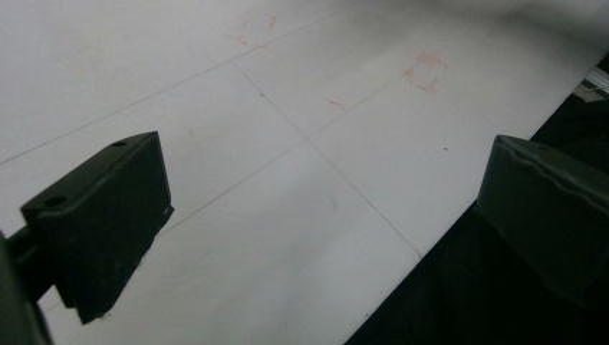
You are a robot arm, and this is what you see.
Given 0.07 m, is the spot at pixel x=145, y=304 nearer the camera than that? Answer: No
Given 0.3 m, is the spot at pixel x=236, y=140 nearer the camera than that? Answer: Yes
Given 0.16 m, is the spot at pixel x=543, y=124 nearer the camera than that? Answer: No
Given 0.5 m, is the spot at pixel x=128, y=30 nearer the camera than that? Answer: Yes
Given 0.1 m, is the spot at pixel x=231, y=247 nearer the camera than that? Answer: No
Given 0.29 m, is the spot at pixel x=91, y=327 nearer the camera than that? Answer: Yes
